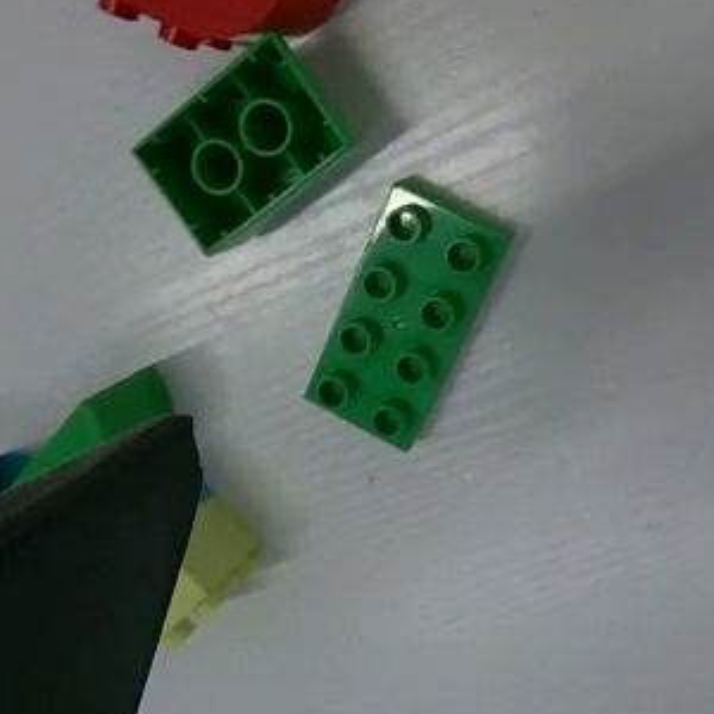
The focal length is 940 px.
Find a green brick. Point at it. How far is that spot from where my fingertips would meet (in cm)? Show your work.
Where the fingertips would meet: at (459, 444), depth ≈ 14.9 cm
Green brick: at (436, 253), depth ≈ 22.6 cm
Forward = object depth - fingertip depth = 22.6 - 14.9 = 7.7 cm
Right of the fingertips ≈ -0.9 cm
Down from the fingertips ≈ -3.6 cm
Total distance = √(forward² + right² + down²) = √(7.7² + (-0.9)² + (-3.6)²) = 8.5 cm
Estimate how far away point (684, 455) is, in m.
0.23
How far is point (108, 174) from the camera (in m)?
0.25
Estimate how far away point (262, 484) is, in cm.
26.4
